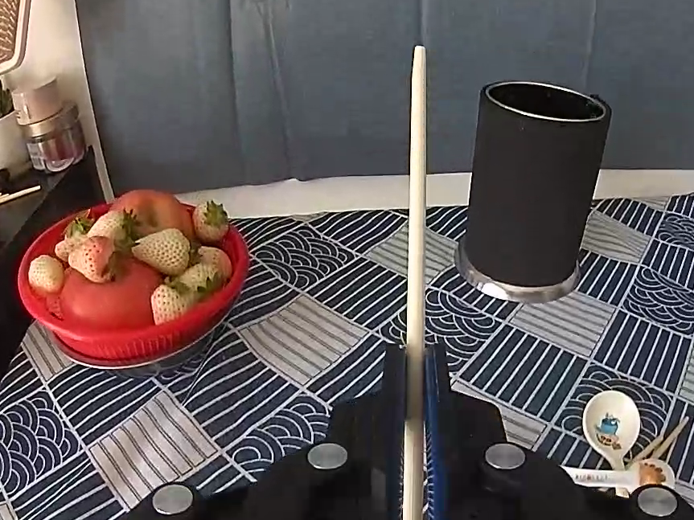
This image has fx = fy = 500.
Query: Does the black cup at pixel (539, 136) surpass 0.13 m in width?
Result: no
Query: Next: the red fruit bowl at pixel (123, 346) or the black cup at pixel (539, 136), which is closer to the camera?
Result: That's the red fruit bowl.
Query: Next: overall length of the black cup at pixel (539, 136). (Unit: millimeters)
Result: Maybe 192 mm.
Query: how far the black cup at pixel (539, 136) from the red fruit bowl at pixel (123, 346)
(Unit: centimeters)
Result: Just about 31.4 cm.
